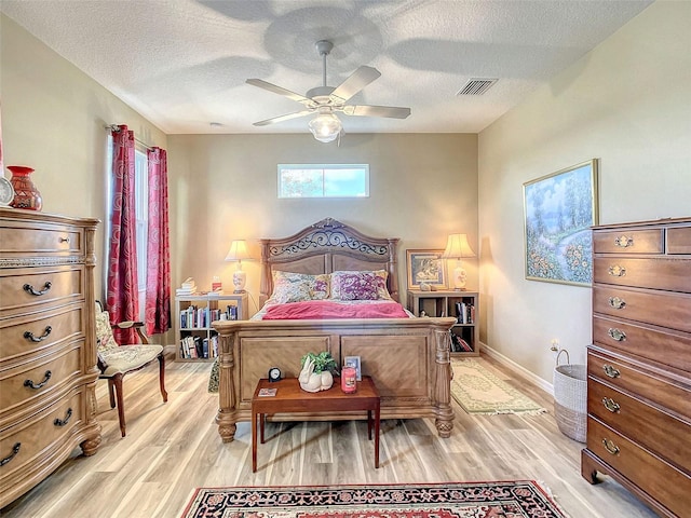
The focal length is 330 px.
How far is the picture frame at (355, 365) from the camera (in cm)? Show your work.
Edges: (357, 355), (357, 381)
Physical size ≈ 18.1 cm
Apparent size = 381 - 355 = 26 px
Distance = focal length × physical size / apparent size = 330 × 18.1 / 26 = 229.7 cm
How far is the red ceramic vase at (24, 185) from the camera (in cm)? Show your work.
Edges: (24, 165), (24, 209)
Physical size ≈ 24.6 cm
Apparent size = 209 - 165 = 44 px
Distance = focal length × physical size / apparent size = 330 × 24.6 / 44 = 184.5 cm
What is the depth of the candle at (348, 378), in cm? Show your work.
Edges: (348, 366), (348, 394)
Physical size ≈ 17.5 cm
Apparent size = 394 - 366 = 28 px
Distance = focal length × physical size / apparent size = 330 × 17.5 / 28 = 206.2 cm
